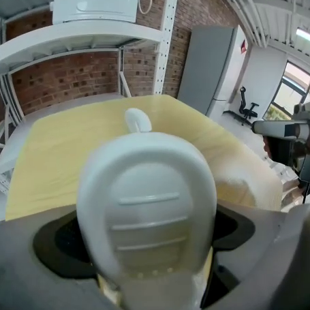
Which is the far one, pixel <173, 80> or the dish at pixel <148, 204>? pixel <173, 80>
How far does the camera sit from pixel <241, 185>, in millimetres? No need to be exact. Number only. 185
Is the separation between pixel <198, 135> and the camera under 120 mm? no
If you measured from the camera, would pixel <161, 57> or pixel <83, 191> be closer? pixel <83, 191>
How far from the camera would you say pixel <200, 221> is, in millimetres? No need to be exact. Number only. 78
